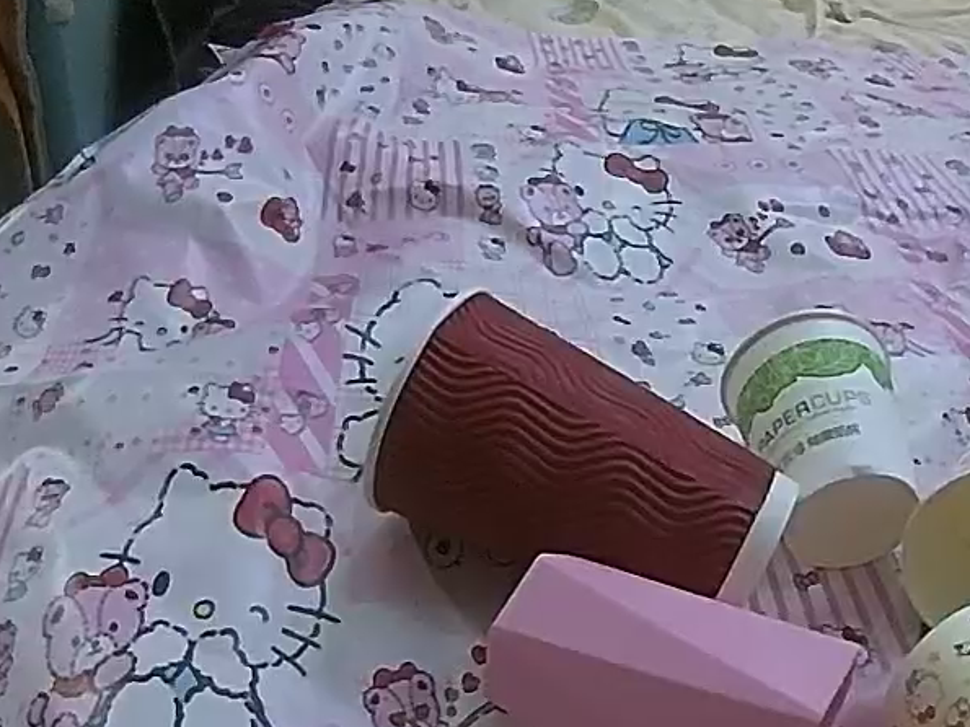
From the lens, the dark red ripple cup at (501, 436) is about 312 millimeters away.
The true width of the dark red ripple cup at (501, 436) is 68 millimeters.
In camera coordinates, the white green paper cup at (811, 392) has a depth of 363 millimeters.
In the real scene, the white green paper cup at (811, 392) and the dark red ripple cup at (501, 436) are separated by 125 millimeters, point to point.
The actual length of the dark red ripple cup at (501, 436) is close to 130 millimeters.
